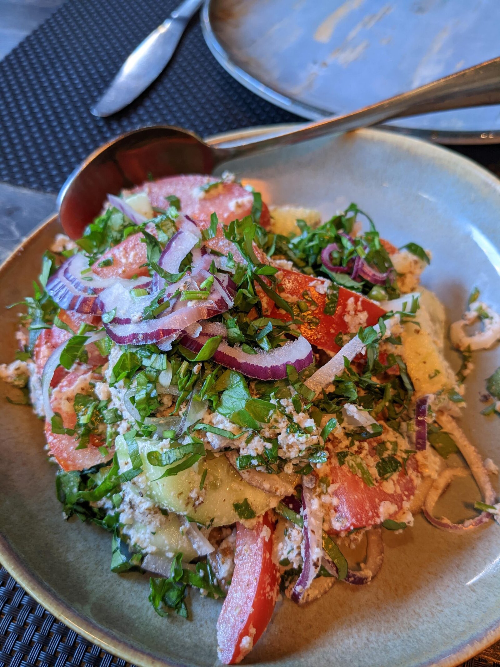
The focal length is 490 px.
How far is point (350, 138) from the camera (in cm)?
20.2
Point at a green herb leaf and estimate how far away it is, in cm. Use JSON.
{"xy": [175, 453], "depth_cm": 12.2}
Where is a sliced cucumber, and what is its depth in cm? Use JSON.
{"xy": [188, 487], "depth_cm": 12.5}
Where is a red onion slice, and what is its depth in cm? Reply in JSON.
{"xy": [259, 359], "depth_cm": 13.0}
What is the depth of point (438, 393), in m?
0.149
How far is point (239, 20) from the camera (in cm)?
26.5
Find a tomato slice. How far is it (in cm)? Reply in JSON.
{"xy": [204, 200], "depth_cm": 18.2}
